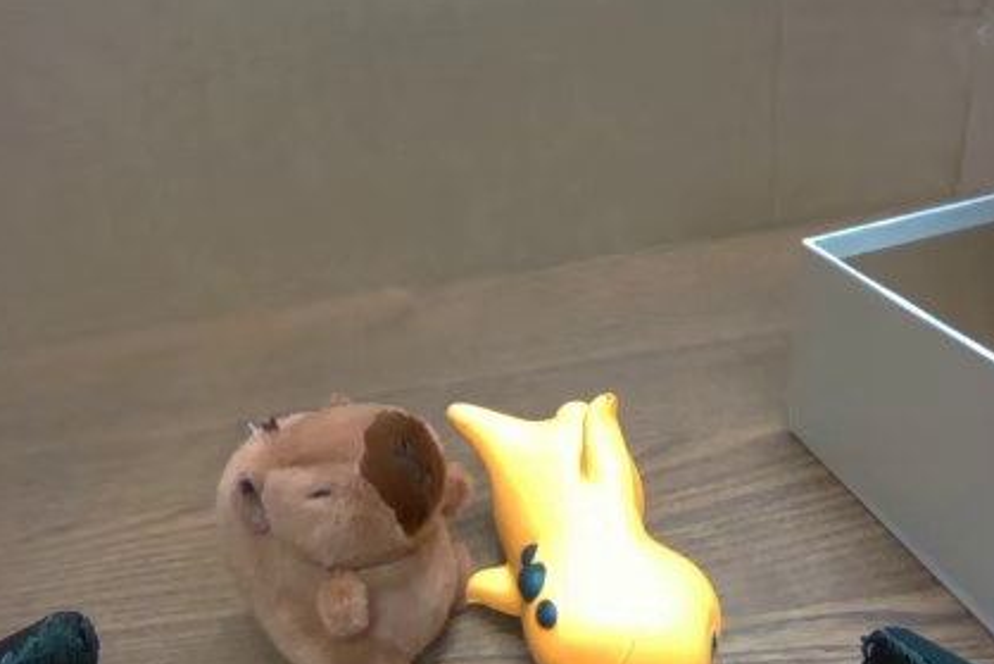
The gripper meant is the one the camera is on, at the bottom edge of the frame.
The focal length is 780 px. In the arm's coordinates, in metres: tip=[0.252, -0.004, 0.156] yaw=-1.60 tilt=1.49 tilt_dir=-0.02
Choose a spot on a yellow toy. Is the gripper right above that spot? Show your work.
Yellow toy: at (607, 593)
Where the gripper would land: below the picture
Gap right in the picture ≈ 0.023 m
Gap up in the picture ≈ 0.107 m
Picture right, in the arm's axes = (cos(yaw), sin(yaw)) = (cos(-1.60), sin(-1.60)) = (-0.029, -1.000)
Picture up, in the arm's axes = (-sin(yaw), cos(yaw)) = (1.000, -0.029)
Move = gap right * picture right + gap up * picture up = 0.023 * (-0.029, -1.000) + 0.107 * (1.000, -0.029) = (0.106, -0.026) m
Goal = tip + move = (0.252, -0.004) + (0.106, -0.026) = (0.358, -0.030) m
Distance to move = sqrt(0.106^2 + (-0.026)^2) = 0.109 m
Lined up (within 0.02 m)? 0.109 >= 0.02, so no
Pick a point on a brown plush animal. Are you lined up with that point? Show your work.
Brown plush animal: at (343, 493)
Where the gripper would land: below the picture
Gap right in the picture ≈ -0.056 m
Gap up in the picture ≈ 0.128 m
Picture right, in the arm's axes = (cos(yaw), sin(yaw)) = (cos(-1.60), sin(-1.60)) = (-0.029, -1.000)
Picture up, in the arm's axes = (-sin(yaw), cos(yaw)) = (1.000, -0.029)
Move = gap right * picture right + gap up * picture up = -0.056 * (-0.029, -1.000) + 0.128 * (1.000, -0.029) = (0.130, 0.052) m
Goal = tip + move = (0.252, -0.004) + (0.130, 0.052) = (0.382, 0.048) m
Distance to move = sqrt(0.130^2 + 0.052^2) = 0.140 m
Lined up (within 0.02 m)? 0.140 >= 0.02, so no
